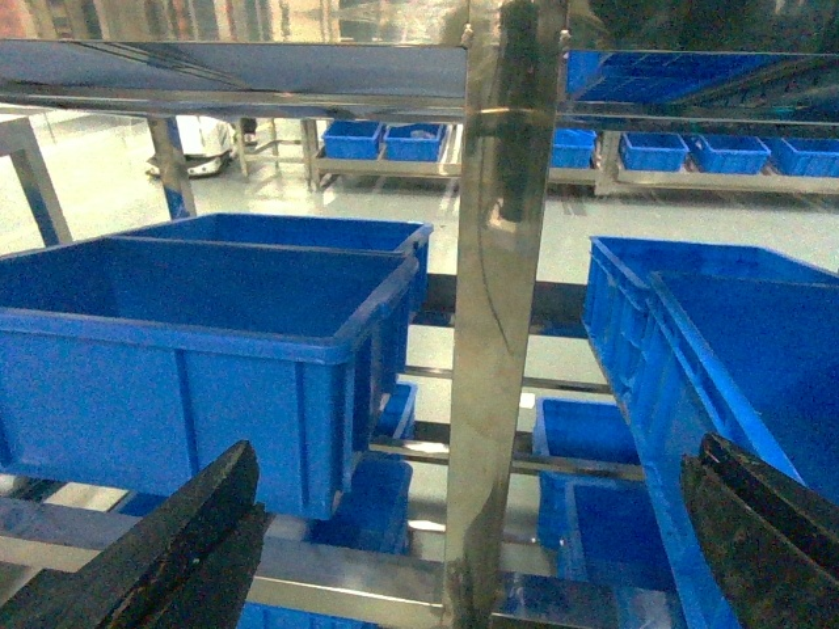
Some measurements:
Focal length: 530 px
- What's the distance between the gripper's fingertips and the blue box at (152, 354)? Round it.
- The blue box at (152, 354) is 39 cm away.
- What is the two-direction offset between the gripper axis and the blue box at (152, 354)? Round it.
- Move the gripper 23 cm left and 16 cm down.
